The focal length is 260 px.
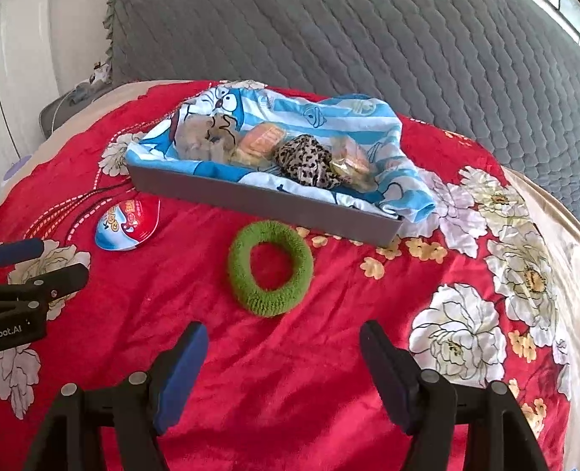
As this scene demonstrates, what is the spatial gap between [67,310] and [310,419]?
0.221 m

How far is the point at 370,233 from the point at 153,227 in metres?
0.205

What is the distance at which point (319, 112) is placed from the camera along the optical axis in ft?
1.161

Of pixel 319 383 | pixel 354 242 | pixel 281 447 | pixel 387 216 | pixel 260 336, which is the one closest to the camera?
pixel 281 447

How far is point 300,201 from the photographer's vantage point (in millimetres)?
227

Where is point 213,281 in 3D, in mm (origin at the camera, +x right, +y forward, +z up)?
(-61, 199, -36)

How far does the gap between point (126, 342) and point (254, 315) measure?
106mm

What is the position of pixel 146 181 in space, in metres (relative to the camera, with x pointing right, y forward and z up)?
(-0.161, 0.256, 0.063)

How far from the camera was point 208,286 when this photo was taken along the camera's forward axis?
0.195 meters

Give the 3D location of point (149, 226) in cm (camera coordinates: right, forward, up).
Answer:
(-13.2, 22.0, 1.0)

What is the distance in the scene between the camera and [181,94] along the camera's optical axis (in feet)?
1.450

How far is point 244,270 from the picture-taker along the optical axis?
0.190m

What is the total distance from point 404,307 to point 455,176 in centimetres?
26.0

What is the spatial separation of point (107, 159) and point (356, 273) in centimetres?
36.9

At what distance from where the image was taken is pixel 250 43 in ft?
1.643

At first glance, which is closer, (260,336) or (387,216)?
(260,336)

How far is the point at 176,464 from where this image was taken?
0.101 metres

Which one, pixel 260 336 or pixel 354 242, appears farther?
pixel 354 242

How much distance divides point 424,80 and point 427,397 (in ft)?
2.122

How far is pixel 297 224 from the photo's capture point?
0.813 feet

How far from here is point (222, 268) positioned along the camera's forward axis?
20.7 cm

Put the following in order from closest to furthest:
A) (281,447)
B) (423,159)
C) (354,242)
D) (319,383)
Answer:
1. (281,447)
2. (319,383)
3. (354,242)
4. (423,159)

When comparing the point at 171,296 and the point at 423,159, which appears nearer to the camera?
the point at 171,296
